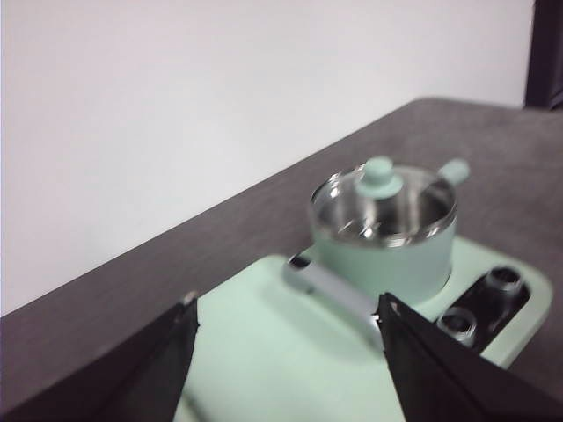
The along-axis distance from the fingertips to the small mint-green steamer at (388, 251) works out to 0.238 metres.
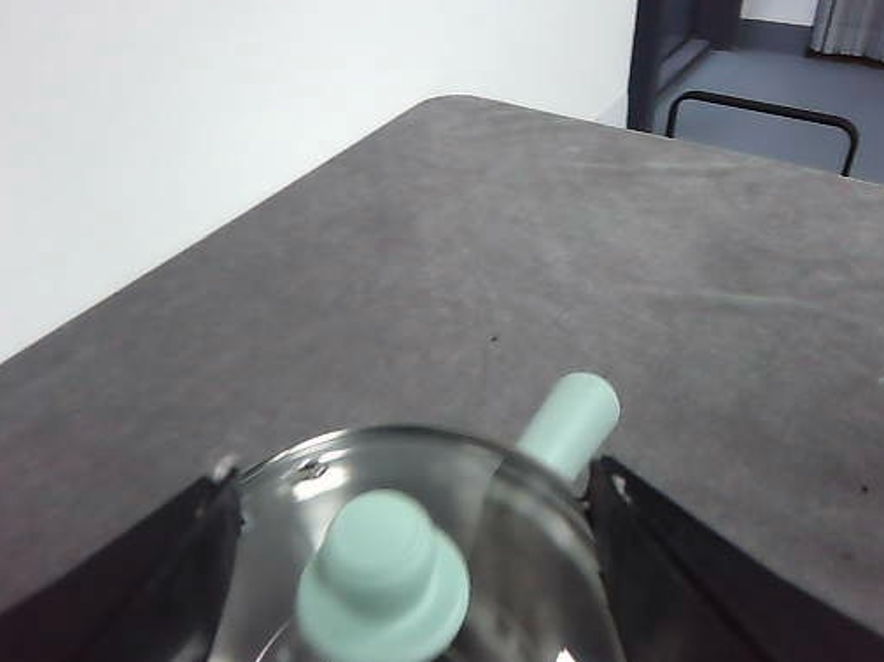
The along-axis distance from the fingertips to the lid at (410, 573) works out to 0.075 metres.
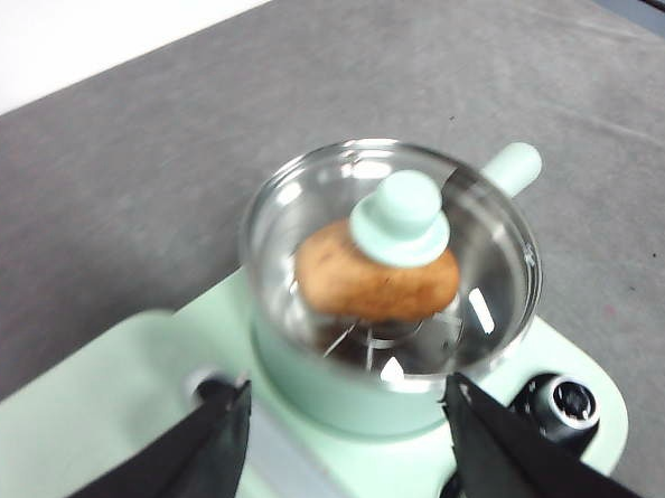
The along-axis distance from the fingertips to the potato at (364, 281) works out to 0.145 metres.
